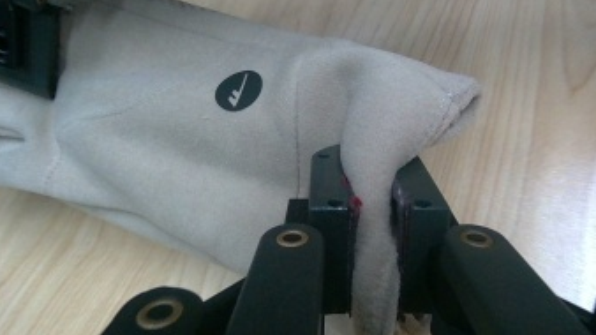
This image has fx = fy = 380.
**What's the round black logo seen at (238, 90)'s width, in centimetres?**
1.7 centimetres

